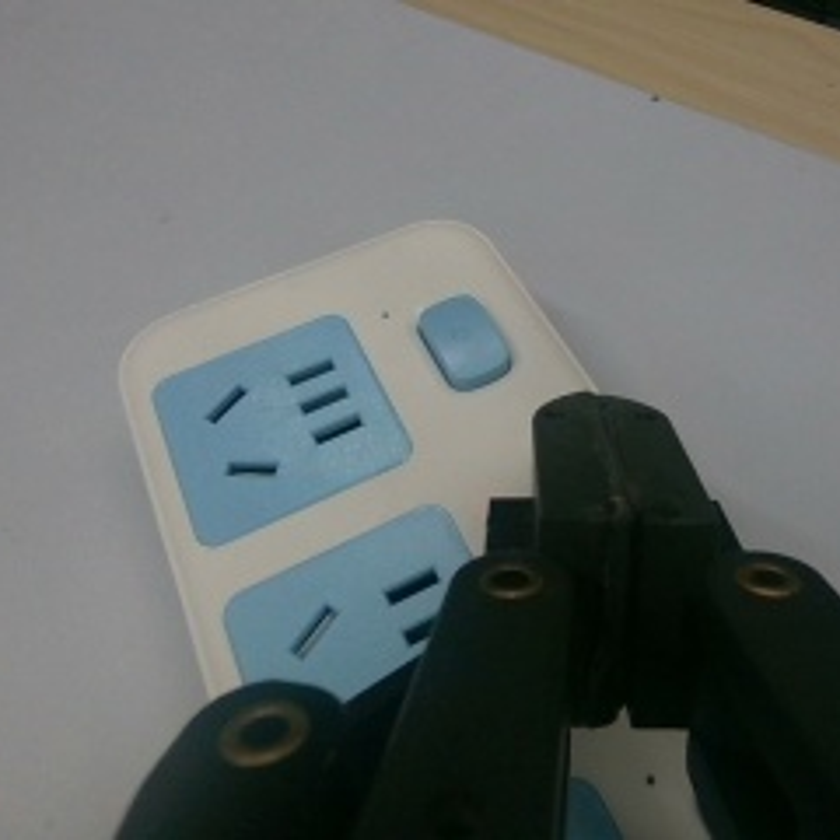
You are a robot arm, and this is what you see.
Prompt: If the power strip and the blue switch swapped places, which one would move leftward in the picture, the power strip or the blue switch?
Response: The blue switch

Prompt: Told to pick the object farther left in the photo, which should the robot choose: the blue switch or the power strip?
Response: The power strip

Prompt: Suppose the image is a map with north at the bottom. Is the power strip north of the blue switch?
Response: Yes

